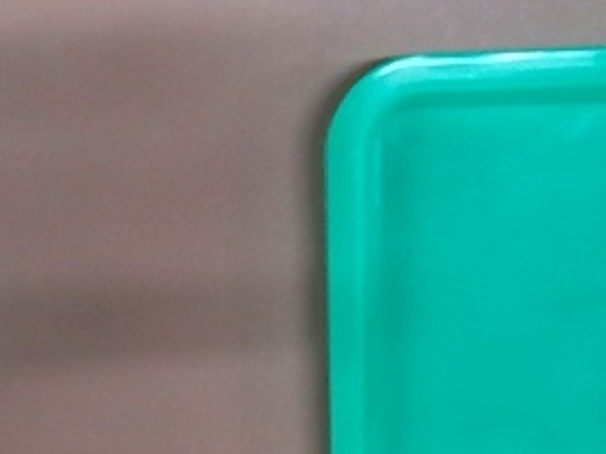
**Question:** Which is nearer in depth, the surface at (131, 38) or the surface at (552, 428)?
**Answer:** The surface at (131, 38) is in front.

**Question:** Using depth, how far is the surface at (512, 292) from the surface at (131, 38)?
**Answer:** Around 195 mm.

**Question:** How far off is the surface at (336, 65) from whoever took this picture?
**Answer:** It's roughly 354 mm from the lens.

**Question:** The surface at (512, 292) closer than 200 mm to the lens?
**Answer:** no

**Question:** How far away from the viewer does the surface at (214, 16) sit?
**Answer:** Maybe 347 mm.

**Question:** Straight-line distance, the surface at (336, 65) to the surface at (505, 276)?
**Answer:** It comes to 118 mm.

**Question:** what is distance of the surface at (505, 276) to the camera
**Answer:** Estimated at 379 mm.

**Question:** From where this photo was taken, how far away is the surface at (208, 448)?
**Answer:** Estimated at 393 mm.

